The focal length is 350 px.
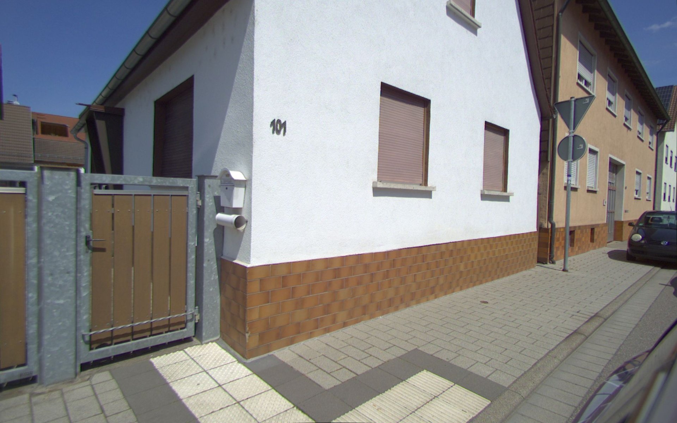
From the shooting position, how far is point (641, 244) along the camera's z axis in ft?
31.2

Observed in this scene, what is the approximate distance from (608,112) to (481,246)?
34.0 feet

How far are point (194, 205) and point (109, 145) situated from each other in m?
4.89

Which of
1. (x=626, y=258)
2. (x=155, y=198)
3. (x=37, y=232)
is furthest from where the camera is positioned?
(x=626, y=258)

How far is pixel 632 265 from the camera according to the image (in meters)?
8.83

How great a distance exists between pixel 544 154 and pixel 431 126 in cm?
537

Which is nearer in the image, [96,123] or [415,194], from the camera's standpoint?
[415,194]

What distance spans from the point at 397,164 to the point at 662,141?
30569 mm

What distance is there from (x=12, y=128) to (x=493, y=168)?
41.1m

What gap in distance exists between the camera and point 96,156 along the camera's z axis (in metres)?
7.83

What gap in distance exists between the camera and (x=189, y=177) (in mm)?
3390

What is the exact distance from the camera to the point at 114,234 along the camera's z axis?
3.02 meters

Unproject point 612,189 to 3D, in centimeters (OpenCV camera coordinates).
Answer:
(1164, -72, 1462)

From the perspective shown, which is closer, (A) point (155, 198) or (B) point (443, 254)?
(A) point (155, 198)

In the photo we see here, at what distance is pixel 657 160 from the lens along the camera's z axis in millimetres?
21422

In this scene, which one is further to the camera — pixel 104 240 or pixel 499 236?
pixel 499 236

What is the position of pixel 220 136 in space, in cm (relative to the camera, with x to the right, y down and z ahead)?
(-120, -72, 371)

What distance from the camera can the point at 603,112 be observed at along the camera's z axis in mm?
12075

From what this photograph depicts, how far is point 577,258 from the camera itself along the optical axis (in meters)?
9.46

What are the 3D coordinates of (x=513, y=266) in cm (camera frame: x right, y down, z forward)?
(366, 116, 716)

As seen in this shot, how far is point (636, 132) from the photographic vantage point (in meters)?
16.3

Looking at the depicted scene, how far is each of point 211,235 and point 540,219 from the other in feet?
26.8

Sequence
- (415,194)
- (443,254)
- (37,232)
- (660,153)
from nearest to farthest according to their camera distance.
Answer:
(37,232) → (415,194) → (443,254) → (660,153)
